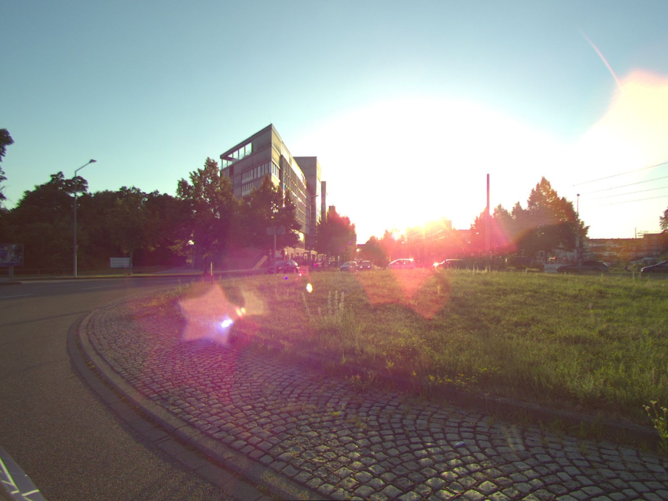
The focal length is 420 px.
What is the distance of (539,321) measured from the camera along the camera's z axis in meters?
7.41

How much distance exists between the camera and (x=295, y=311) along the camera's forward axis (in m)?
9.26

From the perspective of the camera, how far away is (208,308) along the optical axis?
9606 millimetres

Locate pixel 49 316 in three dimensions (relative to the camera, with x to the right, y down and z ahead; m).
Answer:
(-7.35, 1.66, 10.64)

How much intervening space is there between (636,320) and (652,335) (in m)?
1.49

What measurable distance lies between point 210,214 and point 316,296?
4283 centimetres

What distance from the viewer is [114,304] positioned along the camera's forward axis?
42.5 ft

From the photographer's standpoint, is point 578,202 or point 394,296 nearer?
point 394,296

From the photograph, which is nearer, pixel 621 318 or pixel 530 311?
pixel 621 318

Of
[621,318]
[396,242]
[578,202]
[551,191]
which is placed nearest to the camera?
[621,318]

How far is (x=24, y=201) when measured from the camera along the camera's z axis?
60.3 meters

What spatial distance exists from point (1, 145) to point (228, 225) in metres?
23.4

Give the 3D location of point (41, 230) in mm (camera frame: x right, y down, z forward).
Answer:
(-34748, -2351, 48864)

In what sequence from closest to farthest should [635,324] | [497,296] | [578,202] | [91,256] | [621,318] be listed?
[635,324], [621,318], [497,296], [578,202], [91,256]

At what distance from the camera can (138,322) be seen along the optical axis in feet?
28.7

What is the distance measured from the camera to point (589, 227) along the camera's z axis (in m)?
67.4

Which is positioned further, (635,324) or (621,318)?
(621,318)

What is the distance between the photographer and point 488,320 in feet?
24.7

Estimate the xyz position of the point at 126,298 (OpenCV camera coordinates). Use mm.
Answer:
(-7627, 1716, 15158)

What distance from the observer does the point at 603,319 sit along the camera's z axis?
7180 millimetres

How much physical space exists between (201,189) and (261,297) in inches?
1564

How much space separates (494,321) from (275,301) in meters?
5.78

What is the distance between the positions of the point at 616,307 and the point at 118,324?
1087 centimetres
